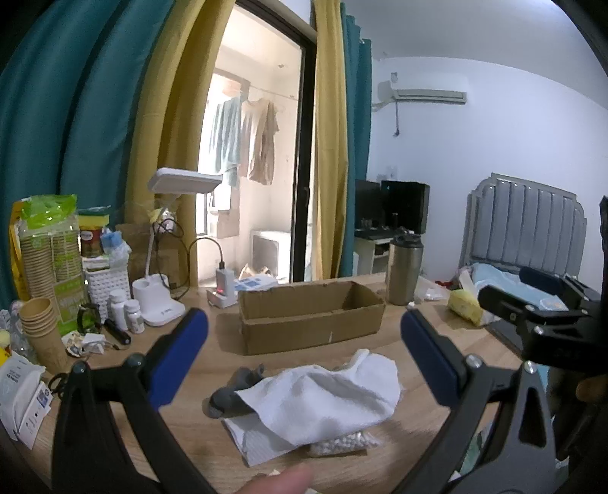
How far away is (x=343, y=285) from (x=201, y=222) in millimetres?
2394

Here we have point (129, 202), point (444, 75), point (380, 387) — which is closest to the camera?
point (380, 387)

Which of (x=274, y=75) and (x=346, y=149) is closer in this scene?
(x=346, y=149)

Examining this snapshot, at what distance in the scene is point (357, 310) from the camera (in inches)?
15.13

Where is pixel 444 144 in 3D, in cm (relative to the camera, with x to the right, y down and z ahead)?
(139.0, -98.7, 180.9)

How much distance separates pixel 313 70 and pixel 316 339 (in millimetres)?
1560

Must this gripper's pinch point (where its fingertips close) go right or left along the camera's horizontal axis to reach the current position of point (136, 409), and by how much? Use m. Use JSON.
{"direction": "left", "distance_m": 0.047}

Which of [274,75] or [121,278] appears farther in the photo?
[274,75]

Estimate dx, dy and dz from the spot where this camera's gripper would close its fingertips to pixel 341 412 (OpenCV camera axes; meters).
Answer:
(0.041, 0.136, 0.061)

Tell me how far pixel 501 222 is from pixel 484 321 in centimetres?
188.7

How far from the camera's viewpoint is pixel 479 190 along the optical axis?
5.449 ft

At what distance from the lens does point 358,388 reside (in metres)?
0.209

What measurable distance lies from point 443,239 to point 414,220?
1.468 feet

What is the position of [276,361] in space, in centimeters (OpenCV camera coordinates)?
(-4.1, 18.8, 34.2)

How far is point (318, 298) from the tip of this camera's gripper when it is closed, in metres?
0.378

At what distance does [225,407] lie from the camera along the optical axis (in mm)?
218

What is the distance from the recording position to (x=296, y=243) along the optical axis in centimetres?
150.9

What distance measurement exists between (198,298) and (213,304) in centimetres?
5.7

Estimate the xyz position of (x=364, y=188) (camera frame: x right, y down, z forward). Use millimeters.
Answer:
(497, -461, 1789)

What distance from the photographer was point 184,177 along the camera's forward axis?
31.4 cm

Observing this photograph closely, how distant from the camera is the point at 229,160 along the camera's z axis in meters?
1.565

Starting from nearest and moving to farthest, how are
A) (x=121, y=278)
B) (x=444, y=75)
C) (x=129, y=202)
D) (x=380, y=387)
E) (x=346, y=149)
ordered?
(x=380, y=387) → (x=121, y=278) → (x=129, y=202) → (x=346, y=149) → (x=444, y=75)

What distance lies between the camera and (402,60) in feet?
5.795

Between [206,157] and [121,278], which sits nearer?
[121,278]

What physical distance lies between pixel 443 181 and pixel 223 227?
2434 millimetres

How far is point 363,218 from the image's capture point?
1841 mm

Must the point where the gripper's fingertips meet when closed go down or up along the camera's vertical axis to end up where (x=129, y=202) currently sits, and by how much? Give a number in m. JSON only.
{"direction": "up", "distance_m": 0.156}
